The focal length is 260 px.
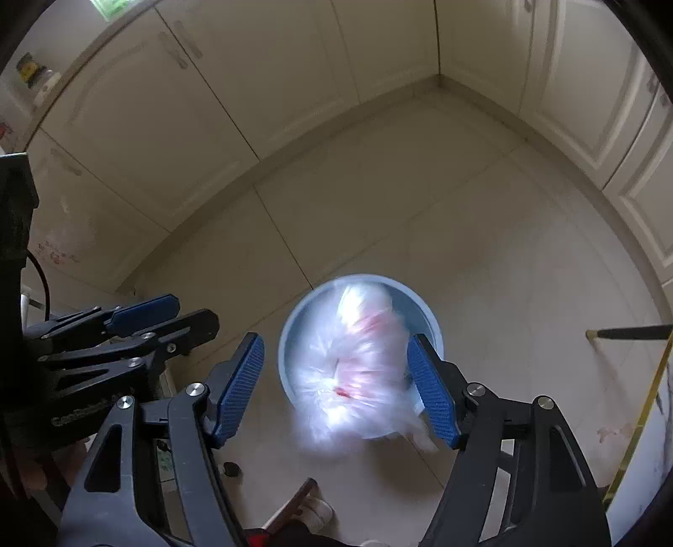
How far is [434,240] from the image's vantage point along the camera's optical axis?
60.9 centimetres

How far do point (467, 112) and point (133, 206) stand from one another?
1.213 meters

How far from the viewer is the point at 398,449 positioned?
1.464ft

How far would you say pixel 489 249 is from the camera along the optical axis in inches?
22.03

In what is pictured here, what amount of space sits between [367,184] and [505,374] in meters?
0.618

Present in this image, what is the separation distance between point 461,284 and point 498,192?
1.031 feet

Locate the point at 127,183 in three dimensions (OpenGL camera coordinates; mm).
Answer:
(-612, 260, -556)

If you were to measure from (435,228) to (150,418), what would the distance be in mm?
662

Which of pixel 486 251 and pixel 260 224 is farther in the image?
pixel 260 224

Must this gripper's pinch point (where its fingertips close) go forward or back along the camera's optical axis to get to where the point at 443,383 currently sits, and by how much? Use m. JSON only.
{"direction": "back", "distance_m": 0.041}

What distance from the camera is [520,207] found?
1.880 feet

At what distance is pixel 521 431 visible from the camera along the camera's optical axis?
6.1 cm

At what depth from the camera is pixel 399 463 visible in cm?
43.1

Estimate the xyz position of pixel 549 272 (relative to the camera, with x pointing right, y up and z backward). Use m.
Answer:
(0.545, -0.002, -0.490)

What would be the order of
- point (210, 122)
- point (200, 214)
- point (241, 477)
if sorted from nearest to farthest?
1. point (241, 477)
2. point (210, 122)
3. point (200, 214)

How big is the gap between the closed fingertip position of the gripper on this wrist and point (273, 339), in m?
0.517

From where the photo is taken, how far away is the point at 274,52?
0.511 m

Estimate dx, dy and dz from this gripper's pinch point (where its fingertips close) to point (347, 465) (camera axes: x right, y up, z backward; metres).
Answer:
(0.027, -0.390, -0.325)

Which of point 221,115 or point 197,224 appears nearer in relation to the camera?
point 221,115

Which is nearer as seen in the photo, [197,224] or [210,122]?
[210,122]

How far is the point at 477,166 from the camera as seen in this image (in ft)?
2.157

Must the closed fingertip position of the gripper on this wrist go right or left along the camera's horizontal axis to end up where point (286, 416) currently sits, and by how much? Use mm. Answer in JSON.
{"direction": "left", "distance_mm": 111}

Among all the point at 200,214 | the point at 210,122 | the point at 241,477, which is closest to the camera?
the point at 241,477

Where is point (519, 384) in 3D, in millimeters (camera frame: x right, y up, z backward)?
(408, -250, -425)

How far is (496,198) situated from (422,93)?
59.0cm

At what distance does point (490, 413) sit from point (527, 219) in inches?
27.84

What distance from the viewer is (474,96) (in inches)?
29.02
